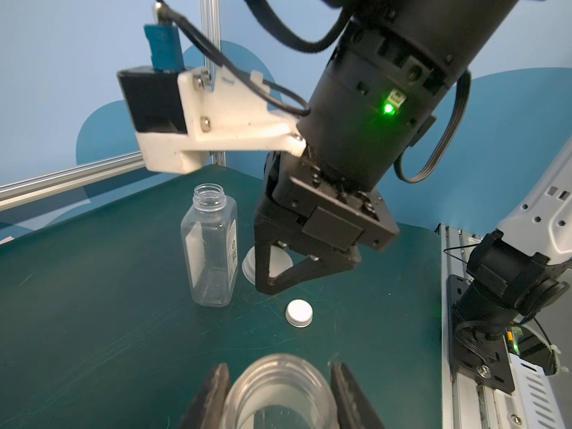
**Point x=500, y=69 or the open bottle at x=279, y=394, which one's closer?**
The open bottle at x=279, y=394.

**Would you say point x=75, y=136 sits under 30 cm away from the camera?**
No.

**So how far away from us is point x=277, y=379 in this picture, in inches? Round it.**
3 in.

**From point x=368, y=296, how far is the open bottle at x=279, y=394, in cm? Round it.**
34 cm.

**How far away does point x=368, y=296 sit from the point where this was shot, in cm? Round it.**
39 cm.

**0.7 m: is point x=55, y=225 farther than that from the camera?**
No.

